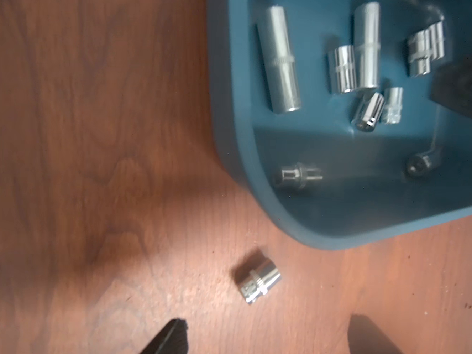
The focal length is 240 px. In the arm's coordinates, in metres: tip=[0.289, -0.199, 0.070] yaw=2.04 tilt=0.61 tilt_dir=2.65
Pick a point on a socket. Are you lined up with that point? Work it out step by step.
Socket: at (258, 279)
Where the gripper would land if it went straight down: (223, 263)
Offset right in the picture ≈ 0.016 m
Offset up in the picture ≈ -0.008 m
Picture right, in the arm's axes = (cos(yaw), sin(yaw)) = (cos(2.04), sin(2.04)) = (-0.452, 0.892)
Picture up, in the arm's axes = (-sin(yaw), cos(yaw)) = (-0.892, -0.452)
Move = offset right × picture right + offset up × picture up = 0.016 × (-0.452, 0.892) + (-0.008) × (-0.892, -0.452) = (0.000, 0.018) m
Target = tip + move = (0.289, -0.199) + (0.000, 0.018) = (0.289, -0.181) m
Distance to move = √(0.000² + 0.018²) = 0.018 m
Lined up (within 0.02 m)? 0.018 < 0.02, so yes
